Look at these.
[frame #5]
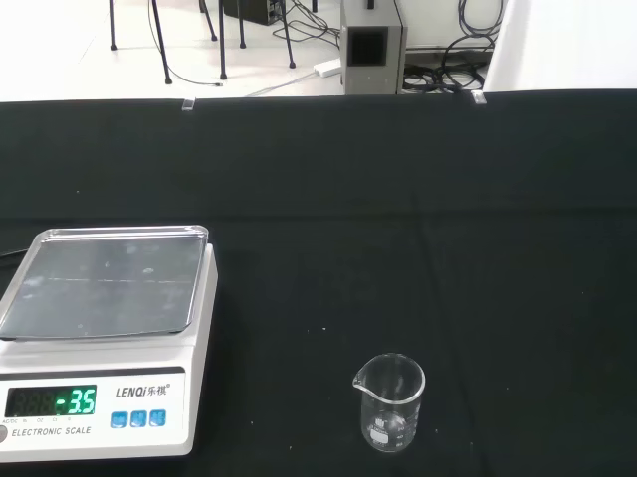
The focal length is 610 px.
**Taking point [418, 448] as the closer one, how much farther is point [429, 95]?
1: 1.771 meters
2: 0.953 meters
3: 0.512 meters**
3: 0.512 meters

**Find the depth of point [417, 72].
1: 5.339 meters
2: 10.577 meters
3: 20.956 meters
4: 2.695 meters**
4: 2.695 meters

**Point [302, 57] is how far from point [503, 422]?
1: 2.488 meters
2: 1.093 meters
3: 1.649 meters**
1: 2.488 meters

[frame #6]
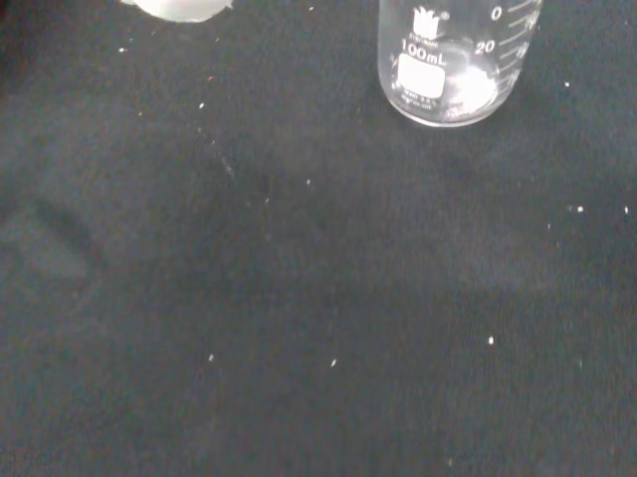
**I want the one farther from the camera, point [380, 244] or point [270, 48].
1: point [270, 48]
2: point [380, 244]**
1: point [270, 48]

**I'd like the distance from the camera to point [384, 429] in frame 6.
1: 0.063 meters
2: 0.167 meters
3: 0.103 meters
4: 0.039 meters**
2: 0.167 meters

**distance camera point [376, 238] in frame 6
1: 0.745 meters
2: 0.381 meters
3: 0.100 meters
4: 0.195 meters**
4: 0.195 meters

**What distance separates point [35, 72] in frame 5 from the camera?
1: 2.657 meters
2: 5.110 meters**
1: 2.657 meters

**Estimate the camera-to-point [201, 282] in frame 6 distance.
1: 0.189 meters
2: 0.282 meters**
1: 0.189 meters

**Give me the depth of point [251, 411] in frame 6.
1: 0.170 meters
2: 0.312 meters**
1: 0.170 meters

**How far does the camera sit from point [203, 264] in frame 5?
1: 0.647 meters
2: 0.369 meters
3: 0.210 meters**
1: 0.647 meters

